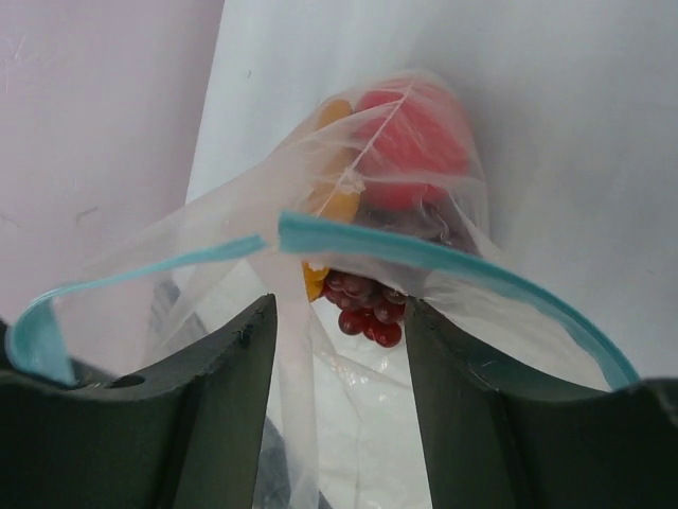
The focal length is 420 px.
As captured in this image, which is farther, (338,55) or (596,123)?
(338,55)

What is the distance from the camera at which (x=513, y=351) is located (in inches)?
9.65

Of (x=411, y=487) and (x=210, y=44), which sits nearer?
(x=411, y=487)

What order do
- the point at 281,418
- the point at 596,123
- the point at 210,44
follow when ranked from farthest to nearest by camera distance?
the point at 210,44
the point at 281,418
the point at 596,123

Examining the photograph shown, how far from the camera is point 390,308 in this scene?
0.820 feet

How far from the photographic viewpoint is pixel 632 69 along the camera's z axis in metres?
0.200

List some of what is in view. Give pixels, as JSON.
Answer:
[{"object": "zip-top bag", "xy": [424, 255]}]

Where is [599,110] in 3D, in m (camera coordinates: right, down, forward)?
(0.132, -0.076, 0.211)

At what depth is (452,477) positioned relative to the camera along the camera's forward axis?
0.089 meters

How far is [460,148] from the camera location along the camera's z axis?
242 millimetres

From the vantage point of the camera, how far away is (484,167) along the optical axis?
25.9cm

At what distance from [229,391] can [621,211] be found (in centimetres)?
20.6

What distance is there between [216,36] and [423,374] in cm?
59.6

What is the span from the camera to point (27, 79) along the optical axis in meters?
0.468

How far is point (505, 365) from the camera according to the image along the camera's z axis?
0.085m

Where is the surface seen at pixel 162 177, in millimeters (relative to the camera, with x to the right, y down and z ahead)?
(-269, -119, 612)

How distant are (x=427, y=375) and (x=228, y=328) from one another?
0.056 meters

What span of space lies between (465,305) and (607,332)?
0.076m
